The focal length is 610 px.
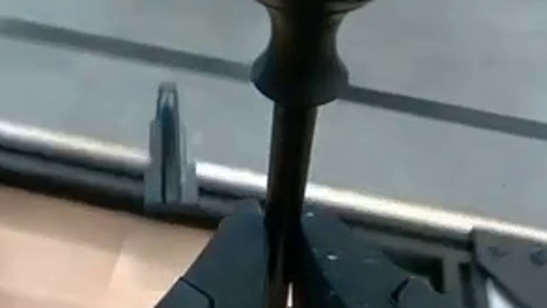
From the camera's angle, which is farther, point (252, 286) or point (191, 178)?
point (191, 178)

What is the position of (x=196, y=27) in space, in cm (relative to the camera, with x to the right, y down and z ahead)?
(-23.3, -38.2, 180.3)

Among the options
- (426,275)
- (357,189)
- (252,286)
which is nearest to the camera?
(252,286)

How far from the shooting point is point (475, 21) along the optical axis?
2.048m

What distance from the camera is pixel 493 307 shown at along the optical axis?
0.282 m

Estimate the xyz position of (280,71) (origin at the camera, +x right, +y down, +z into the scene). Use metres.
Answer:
(0.001, -0.012, 0.085)

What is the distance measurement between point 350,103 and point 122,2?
76.5 centimetres

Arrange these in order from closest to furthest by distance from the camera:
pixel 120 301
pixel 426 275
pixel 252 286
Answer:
pixel 252 286
pixel 120 301
pixel 426 275

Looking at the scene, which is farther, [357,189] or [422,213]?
[357,189]

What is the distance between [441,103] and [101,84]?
0.935 m

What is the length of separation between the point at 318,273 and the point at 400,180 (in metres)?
1.464

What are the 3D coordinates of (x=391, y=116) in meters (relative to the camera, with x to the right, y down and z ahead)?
(0.315, -0.102, 1.663)

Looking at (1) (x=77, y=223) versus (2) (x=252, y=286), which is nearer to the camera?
(2) (x=252, y=286)

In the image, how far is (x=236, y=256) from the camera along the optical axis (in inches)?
3.21

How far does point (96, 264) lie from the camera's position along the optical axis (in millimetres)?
278

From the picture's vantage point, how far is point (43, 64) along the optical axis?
1590mm

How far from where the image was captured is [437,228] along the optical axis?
1.000ft

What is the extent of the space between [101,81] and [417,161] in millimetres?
847

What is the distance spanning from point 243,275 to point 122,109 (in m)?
1.503

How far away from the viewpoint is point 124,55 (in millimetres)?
1666

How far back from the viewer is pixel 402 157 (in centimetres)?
156.4

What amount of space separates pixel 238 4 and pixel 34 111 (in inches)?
29.51

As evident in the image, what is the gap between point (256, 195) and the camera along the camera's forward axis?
0.998 feet
